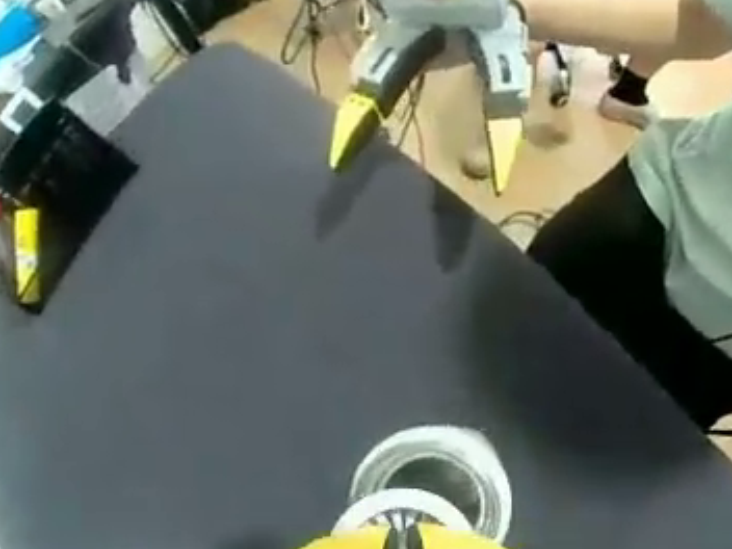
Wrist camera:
Find the distance between pixel (541, 127) and the camera.
=> About 1.243 meters.
How far into the scene is pixel (637, 1), counting from the camera?
=> About 0.299 meters from the camera.
Of the two, pixel (425, 55) and pixel (202, 15), which is closest to the camera?
=> Should be pixel (425, 55).
How far away does pixel (308, 277) sit from the point where this was shot?
=> Pixel (308, 277) sits about 0.357 meters away.
Checking: how far is pixel (624, 142) from my camera right now?
=> About 1.177 meters.
Could you work out the distance between pixel (425, 55) and pixel (637, 1)?
=> It comes to 0.231 meters.
From where this photo was taken, how far away is pixel (283, 125)?
=> About 0.429 meters.
Please estimate how far pixel (624, 142) lies from pixel (202, 15).
=> 1.823 meters
